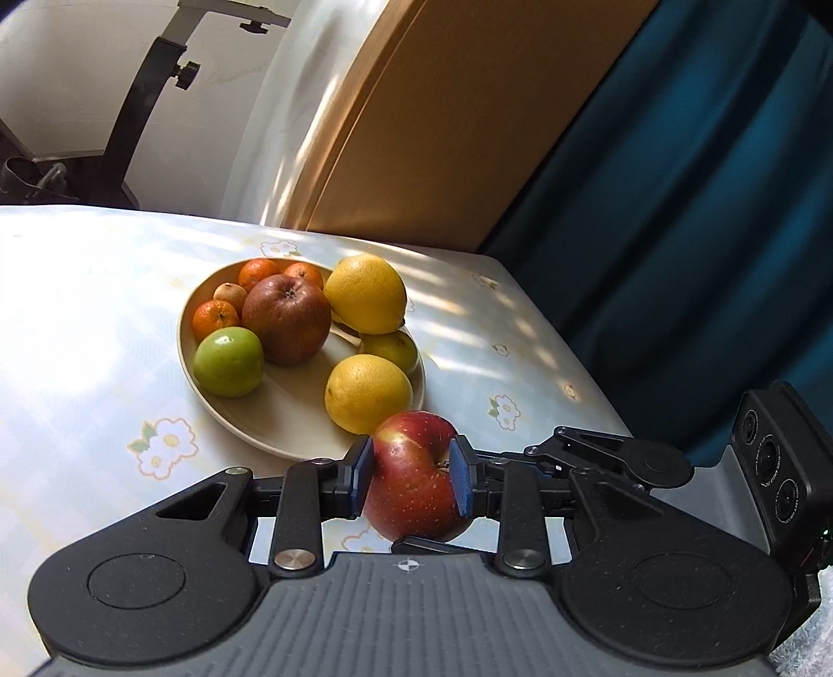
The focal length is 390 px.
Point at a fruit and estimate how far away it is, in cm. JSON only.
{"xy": [365, 389], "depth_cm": 24.9}
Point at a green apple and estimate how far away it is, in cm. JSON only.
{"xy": [229, 355], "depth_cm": 22.3}
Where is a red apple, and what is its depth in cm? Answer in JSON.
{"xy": [409, 497], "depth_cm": 14.9}
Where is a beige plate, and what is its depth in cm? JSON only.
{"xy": [285, 419], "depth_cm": 25.8}
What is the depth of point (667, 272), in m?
0.489
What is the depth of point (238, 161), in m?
0.850
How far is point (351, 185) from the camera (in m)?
0.452
